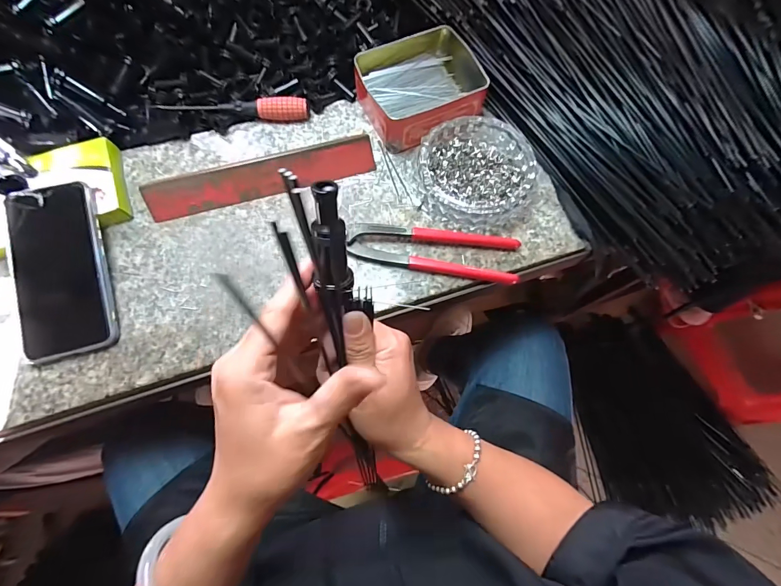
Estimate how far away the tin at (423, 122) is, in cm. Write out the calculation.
Edge pixels: (363, 113), (474, 55)
True span parallel to the image plane ~ 13.8 cm
Apparent span = sqrt((474 - 363)**2 + (113 - 55)**2) = 125 px
Focal length ~ 370 px
Depth = focal length * true span / apparent span = 370 * 13.8 / 125 = 40.8 cm
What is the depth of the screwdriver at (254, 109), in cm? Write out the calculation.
Edge pixels: (153, 109), (309, 109)
True span parallel to the image plane ~ 17.1 cm
Apparent span = 309 - 153 = 156 px
Depth = focal length * true span / apparent span = 370 * 17.1 / 156 = 40.6 cm
